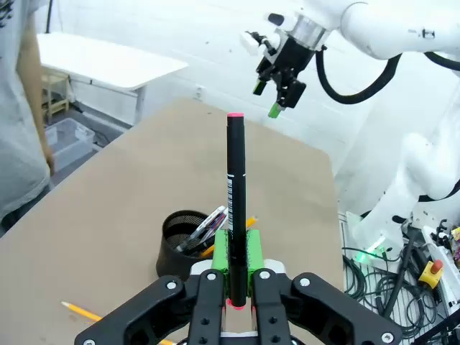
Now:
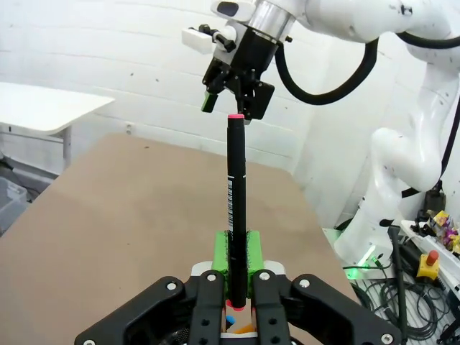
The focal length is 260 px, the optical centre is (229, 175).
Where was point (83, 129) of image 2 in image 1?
[157, 87]
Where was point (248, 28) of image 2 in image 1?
[289, 37]
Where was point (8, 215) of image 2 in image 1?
[74, 153]
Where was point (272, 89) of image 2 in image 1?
[304, 87]
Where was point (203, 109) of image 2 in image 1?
[254, 92]
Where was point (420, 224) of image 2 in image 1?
[440, 234]
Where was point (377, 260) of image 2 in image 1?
[384, 252]
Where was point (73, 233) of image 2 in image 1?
[139, 169]
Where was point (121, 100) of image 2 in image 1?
[195, 65]
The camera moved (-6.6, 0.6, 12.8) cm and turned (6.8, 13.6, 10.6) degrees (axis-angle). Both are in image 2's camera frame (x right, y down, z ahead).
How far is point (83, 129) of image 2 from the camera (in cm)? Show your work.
Same point in image 1: (157, 87)
Lens distortion: too large to triangulate
Depth by eye ≈ 167.9 cm
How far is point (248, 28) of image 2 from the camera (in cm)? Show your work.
Same point in image 1: (289, 37)
Lens distortion: too large to triangulate
Depth by eye ≈ 33.4 cm
